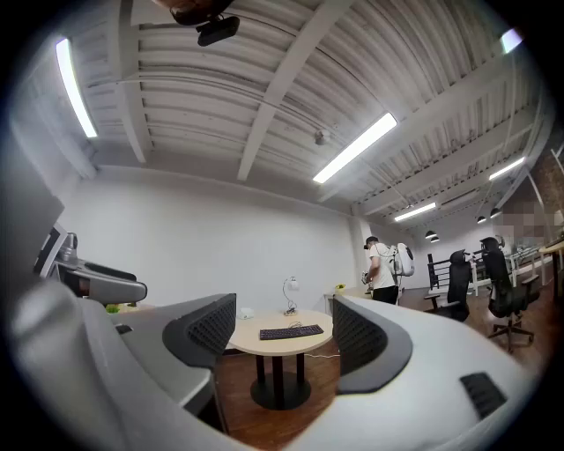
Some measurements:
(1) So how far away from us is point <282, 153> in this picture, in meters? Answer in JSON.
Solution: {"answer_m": 2.029}
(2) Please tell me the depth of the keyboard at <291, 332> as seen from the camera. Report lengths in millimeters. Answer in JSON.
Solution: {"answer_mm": 795}
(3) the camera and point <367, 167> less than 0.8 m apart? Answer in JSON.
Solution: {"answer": false}
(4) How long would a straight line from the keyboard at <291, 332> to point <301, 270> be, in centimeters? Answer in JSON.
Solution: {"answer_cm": 155.5}
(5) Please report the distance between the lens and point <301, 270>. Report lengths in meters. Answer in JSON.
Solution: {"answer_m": 2.325}
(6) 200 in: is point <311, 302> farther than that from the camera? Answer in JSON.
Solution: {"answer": false}
